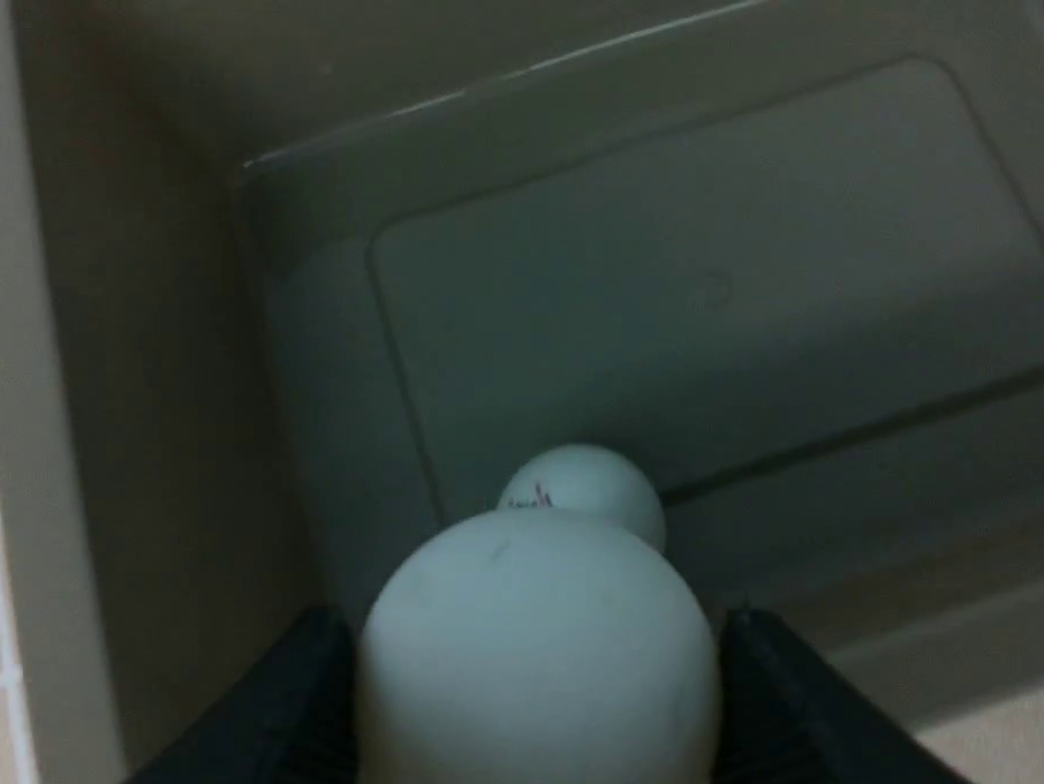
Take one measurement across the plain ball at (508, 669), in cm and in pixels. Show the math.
Actual size ≈ 3.7 cm
Endpoints: (360, 669), (717, 669)
Apparent size = 717 - 360 = 357 px
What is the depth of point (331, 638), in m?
0.106
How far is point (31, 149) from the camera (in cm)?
20.9
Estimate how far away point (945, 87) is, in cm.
30.1
